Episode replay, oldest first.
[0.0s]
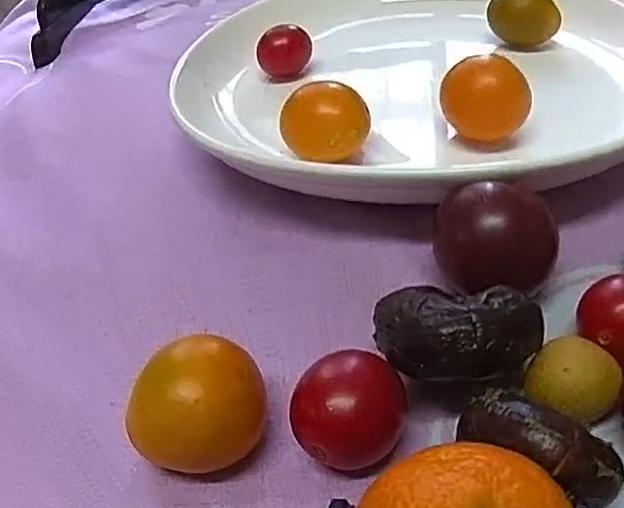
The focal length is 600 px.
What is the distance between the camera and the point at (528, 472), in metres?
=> 0.097 metres
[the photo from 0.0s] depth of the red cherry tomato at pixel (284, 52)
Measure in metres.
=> 0.309 metres
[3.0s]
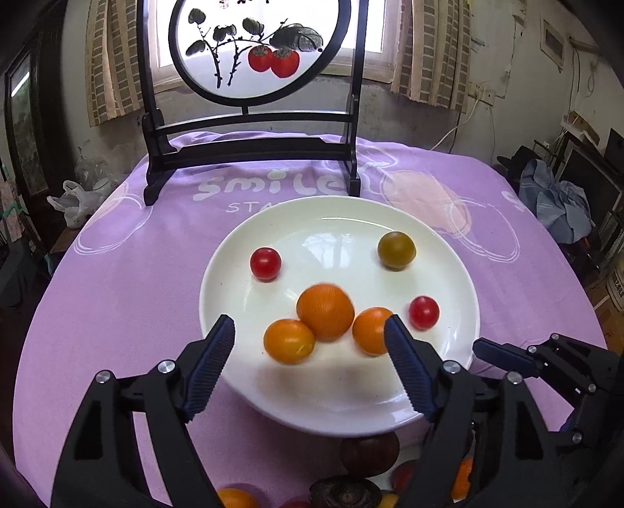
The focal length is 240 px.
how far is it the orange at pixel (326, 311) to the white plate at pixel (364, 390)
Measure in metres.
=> 0.071 metres
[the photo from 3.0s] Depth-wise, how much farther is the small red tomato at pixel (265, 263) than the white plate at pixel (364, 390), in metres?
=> 0.058 metres
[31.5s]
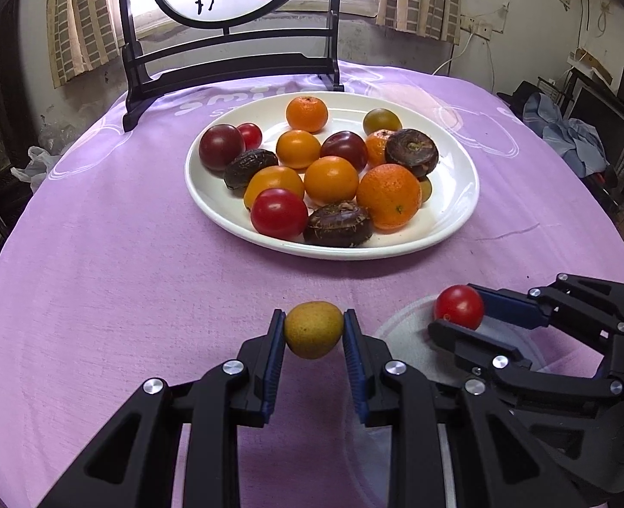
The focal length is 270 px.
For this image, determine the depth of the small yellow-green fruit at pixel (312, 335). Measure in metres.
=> 0.105 metres
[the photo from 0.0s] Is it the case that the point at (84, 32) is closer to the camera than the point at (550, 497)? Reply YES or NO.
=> NO
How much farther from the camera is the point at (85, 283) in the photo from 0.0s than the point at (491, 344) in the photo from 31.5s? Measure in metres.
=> 0.136 metres
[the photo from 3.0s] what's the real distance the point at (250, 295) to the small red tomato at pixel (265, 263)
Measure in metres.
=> 0.033 metres
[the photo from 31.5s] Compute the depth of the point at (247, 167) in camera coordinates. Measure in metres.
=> 0.177 metres
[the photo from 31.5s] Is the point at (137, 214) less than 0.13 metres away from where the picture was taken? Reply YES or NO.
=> NO
